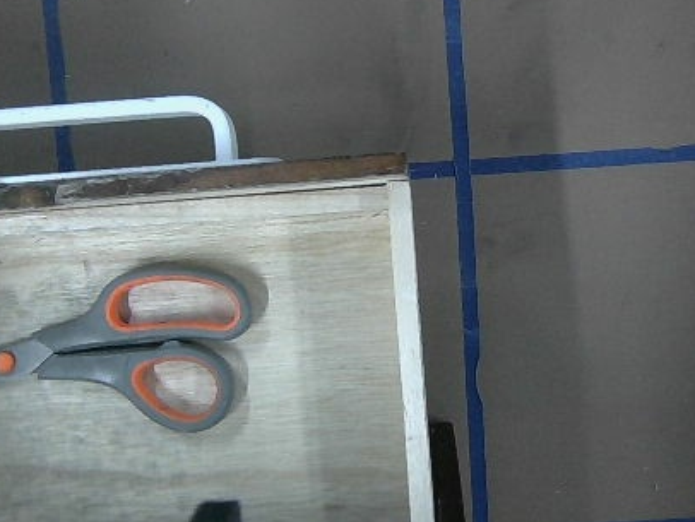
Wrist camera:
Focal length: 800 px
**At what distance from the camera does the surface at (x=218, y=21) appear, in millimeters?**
484 mm

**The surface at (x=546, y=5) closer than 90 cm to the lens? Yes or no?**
yes

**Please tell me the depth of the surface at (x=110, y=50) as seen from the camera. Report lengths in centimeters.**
49.3 cm

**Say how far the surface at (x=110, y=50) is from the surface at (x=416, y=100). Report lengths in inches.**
7.4 in

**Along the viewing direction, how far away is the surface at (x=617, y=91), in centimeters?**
46.5 cm

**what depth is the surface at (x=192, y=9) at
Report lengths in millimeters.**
484 mm

